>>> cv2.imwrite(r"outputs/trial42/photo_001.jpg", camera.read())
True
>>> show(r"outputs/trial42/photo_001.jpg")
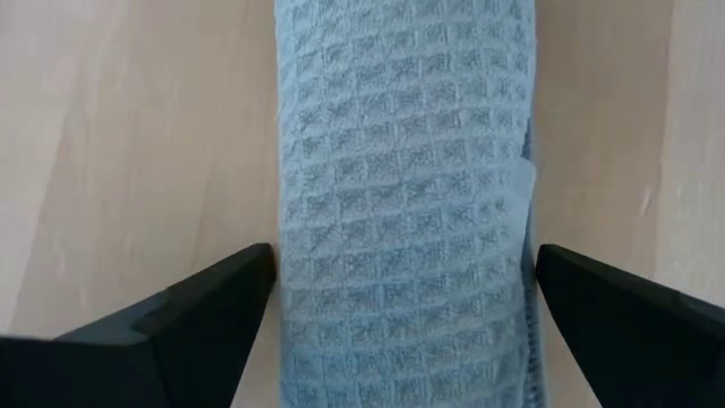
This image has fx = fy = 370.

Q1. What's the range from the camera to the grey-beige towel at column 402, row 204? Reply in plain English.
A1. 0.090 m, roughly.

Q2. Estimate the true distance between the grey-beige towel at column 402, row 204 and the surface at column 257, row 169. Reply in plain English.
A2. It's about 0.050 m.

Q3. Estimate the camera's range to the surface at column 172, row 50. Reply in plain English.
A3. Approximately 0.116 m.

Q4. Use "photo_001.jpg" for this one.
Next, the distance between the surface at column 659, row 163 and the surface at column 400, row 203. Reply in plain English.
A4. Around 0.105 m, point to point.

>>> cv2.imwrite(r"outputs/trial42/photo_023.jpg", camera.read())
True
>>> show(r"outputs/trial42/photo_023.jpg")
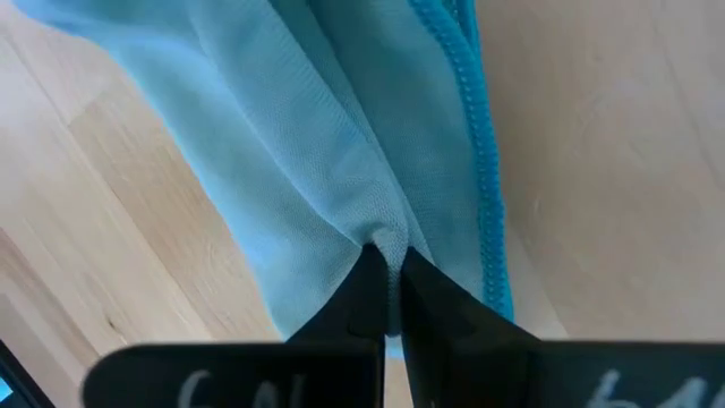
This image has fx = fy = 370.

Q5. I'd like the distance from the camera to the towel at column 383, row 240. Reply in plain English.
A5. I'd estimate 0.103 m.

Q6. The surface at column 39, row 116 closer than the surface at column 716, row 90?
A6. no

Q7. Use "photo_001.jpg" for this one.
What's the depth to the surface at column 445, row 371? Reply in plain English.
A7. The camera is 0.089 m from the surface at column 445, row 371.

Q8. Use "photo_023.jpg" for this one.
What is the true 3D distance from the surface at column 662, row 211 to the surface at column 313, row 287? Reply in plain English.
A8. Roughly 0.102 m.

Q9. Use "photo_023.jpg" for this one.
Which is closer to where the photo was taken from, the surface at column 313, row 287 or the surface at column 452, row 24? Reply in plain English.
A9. I'd say the surface at column 452, row 24.

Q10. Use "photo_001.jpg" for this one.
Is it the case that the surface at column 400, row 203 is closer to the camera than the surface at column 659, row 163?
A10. yes

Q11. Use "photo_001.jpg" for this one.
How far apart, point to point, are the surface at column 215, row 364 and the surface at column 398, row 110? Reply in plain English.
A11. It's about 0.070 m.

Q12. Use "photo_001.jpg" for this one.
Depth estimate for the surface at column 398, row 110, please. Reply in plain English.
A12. 0.091 m from the camera.

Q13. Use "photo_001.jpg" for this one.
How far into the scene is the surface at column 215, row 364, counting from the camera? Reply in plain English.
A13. Estimated at 0.074 m.

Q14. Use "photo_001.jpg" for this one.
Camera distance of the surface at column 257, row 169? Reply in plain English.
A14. The depth is 0.115 m.

